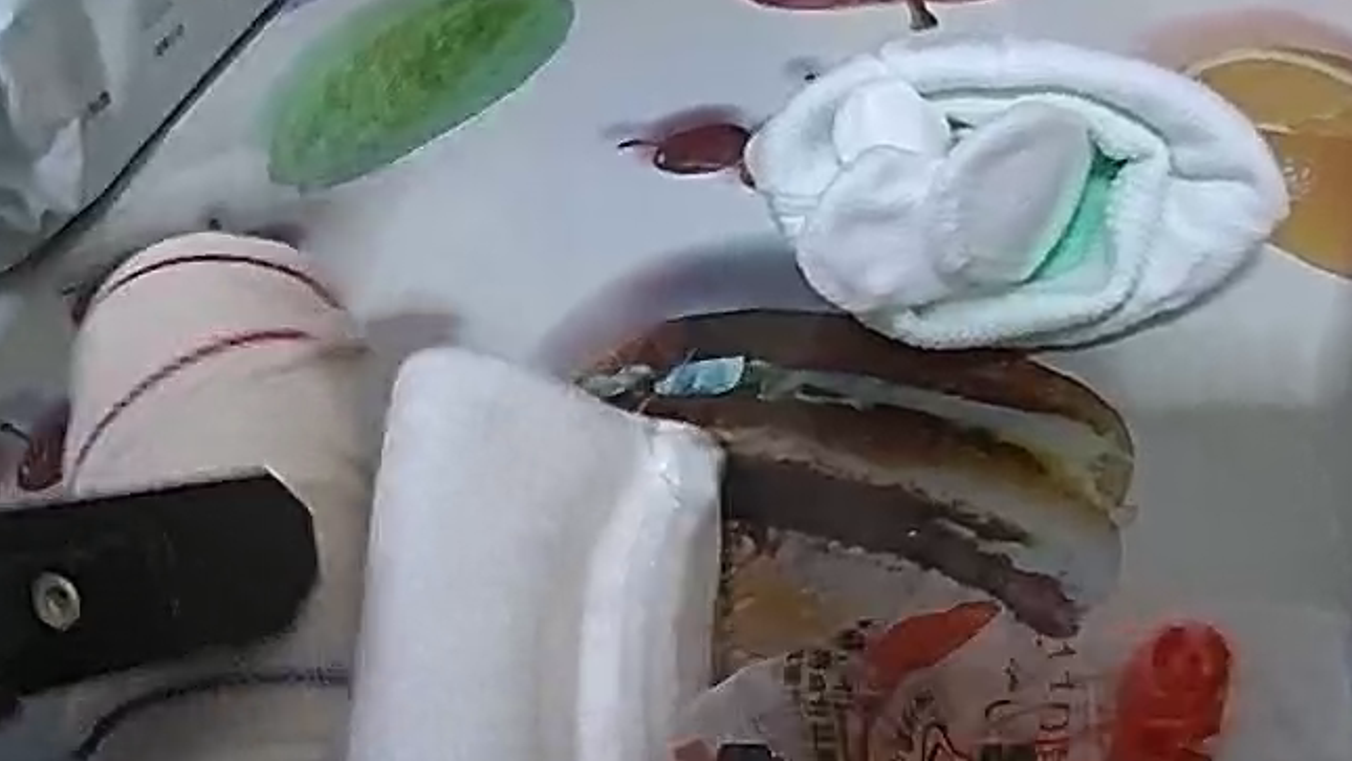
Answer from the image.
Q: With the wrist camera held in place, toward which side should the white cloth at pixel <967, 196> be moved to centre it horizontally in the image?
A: left
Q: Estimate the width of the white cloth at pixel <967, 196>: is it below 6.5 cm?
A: Yes.
